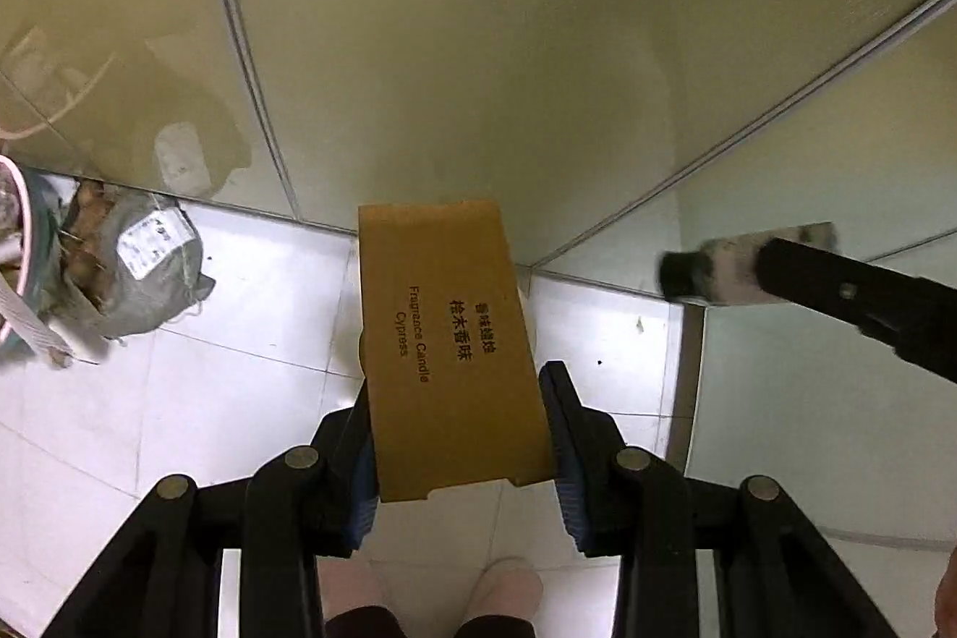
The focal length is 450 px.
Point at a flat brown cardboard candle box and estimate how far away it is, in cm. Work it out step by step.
Location: (447, 347)
Endpoints: (368, 355), (527, 335)
Span in pixels = √((527 - 368)² + (355 - 335)²) = 160 px
Physical span ≈ 3.8 cm
Distance from the camera = focal length × physical span / span in pixels = 450 × 3.8 / 160 = 10.7 cm
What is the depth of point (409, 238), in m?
0.117
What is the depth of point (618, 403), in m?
0.687
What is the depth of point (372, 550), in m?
0.555
